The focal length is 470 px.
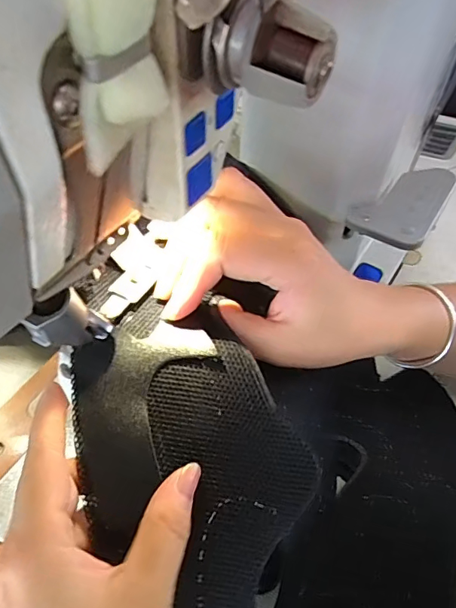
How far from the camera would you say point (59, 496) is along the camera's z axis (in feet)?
0.548

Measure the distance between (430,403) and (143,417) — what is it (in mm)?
251

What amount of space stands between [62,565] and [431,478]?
0.861 ft

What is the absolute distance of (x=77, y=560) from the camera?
0.504 ft

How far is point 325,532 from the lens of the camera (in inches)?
11.42

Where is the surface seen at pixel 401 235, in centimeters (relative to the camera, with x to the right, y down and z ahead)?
(14.8, -5.5, 40.4)

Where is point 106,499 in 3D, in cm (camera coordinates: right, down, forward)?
(-5.1, 8.3, 18.9)

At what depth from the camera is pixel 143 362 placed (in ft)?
0.719

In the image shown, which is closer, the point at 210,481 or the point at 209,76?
the point at 209,76

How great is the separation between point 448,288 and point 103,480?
282 mm

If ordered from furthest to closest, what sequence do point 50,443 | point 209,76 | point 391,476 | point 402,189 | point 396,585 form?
point 402,189 → point 391,476 → point 396,585 → point 50,443 → point 209,76

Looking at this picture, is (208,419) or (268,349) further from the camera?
(268,349)

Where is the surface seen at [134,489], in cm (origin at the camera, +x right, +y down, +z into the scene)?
(-4.0, 8.0, 19.1)

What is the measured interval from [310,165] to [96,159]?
32.0 cm

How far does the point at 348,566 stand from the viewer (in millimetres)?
276

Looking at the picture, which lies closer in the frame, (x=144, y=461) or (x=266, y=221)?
(x=144, y=461)

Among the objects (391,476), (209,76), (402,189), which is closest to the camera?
(209,76)

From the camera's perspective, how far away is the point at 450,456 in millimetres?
323

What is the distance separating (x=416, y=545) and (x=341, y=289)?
186mm

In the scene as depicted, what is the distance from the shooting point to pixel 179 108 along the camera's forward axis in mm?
145

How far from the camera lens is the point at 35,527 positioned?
0.154 metres

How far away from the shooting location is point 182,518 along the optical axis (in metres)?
0.178

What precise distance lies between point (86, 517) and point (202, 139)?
157 mm
